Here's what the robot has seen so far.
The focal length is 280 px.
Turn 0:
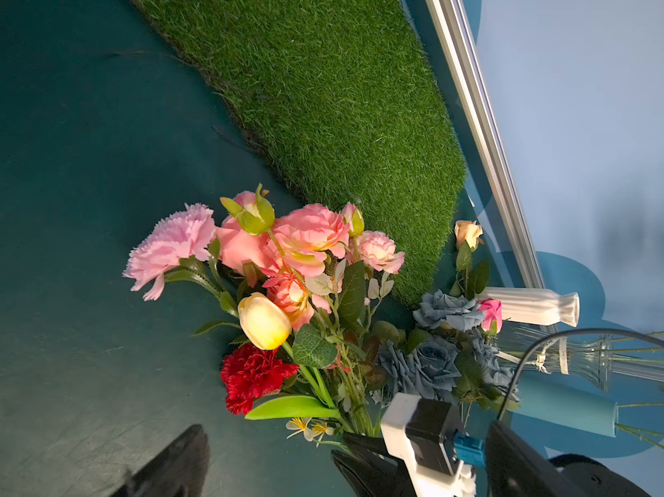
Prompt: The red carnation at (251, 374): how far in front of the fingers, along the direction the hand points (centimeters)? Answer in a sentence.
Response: Looking down the gripper's axis, the fingertips are behind the red carnation at (251, 374) by 10.0 centimeters.

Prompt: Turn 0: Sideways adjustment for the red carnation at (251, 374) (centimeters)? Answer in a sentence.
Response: The lateral offset of the red carnation at (251, 374) from the gripper fingertips is 7.6 centimeters left.

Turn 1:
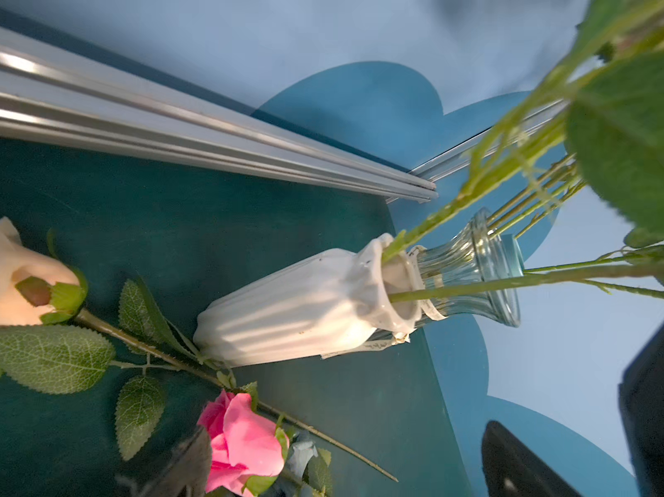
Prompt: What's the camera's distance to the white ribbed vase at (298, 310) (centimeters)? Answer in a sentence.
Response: Looking through the camera, the white ribbed vase at (298, 310) is about 16.6 centimeters away.

